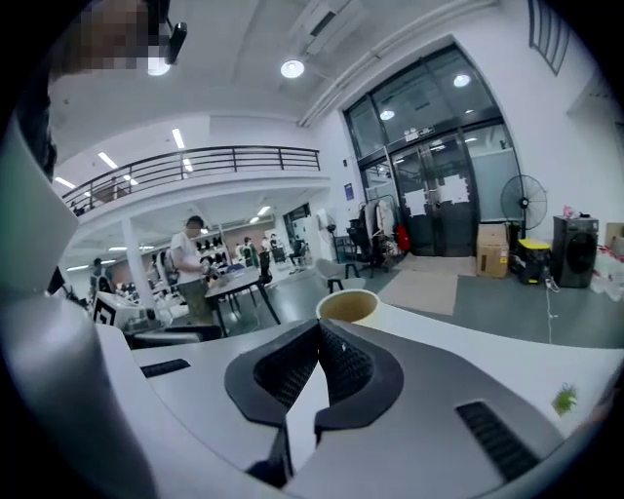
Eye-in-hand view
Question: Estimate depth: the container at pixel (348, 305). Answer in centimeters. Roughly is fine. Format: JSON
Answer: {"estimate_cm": 48}

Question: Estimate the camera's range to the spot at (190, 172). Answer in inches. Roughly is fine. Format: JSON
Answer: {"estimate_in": 99}

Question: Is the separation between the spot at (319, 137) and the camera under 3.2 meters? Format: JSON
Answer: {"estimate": false}

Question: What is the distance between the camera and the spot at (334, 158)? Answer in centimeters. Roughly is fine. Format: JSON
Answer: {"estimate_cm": 398}

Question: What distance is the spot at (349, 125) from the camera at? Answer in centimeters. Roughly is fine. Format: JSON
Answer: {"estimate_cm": 356}

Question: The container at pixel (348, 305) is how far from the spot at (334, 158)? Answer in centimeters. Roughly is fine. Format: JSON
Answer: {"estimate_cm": 456}

